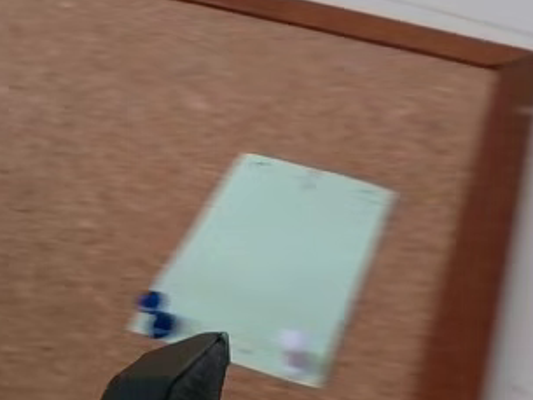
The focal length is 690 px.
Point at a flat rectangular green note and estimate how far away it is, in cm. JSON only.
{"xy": [269, 262], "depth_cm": 19.2}
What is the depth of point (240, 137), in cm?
22.5
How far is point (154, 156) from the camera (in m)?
0.216
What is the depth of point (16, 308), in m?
0.175
